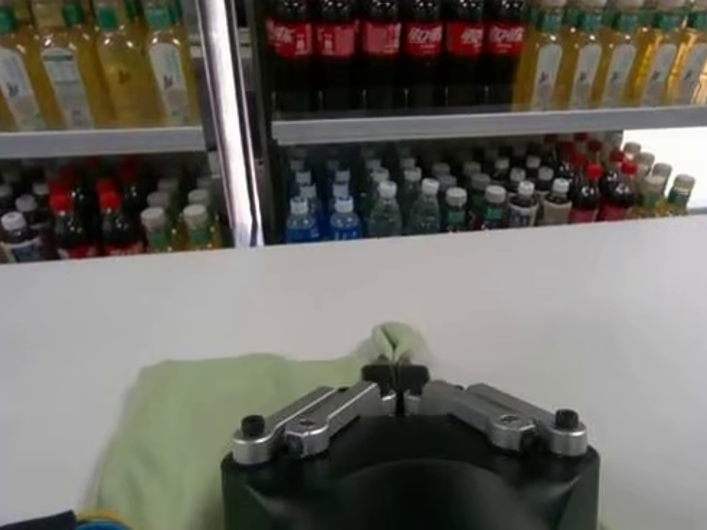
Query: Which is more close to camera, the shirt at (206, 416) or point (97, 491)?
Result: point (97, 491)
Query: Can you measure point (51, 232) to the shirt at (206, 416)? Round it. Write numbers in words.
Result: seventy-seven centimetres
Query: what is distance of point (536, 378) to the camera
Round it. Write numbers in words.
Result: twenty-two centimetres
